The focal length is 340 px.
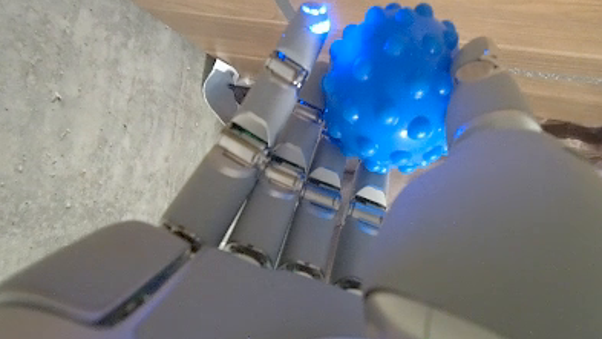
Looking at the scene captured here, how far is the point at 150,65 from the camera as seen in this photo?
549 mm

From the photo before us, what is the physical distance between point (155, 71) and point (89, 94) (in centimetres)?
12.5

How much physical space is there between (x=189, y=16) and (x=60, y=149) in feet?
0.74

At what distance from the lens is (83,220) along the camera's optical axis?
47.3 cm

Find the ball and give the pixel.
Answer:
(389,86)

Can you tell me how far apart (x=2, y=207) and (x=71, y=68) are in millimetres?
157

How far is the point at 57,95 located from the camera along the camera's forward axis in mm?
414

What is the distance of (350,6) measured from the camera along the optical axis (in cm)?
37.0

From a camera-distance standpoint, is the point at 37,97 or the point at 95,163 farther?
the point at 95,163

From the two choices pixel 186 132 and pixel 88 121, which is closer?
pixel 88 121

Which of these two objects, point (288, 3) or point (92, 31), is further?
point (92, 31)

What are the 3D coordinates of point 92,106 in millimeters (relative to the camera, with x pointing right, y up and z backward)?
(-259, 71, -461)

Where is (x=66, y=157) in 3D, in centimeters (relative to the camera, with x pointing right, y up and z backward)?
(-27.5, 1.2, -43.5)

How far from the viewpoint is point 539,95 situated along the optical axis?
0.53 meters

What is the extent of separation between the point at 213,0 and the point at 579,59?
43.1 cm

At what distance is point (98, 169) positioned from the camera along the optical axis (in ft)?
1.59

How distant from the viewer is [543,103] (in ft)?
1.86

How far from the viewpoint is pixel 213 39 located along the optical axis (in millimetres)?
571
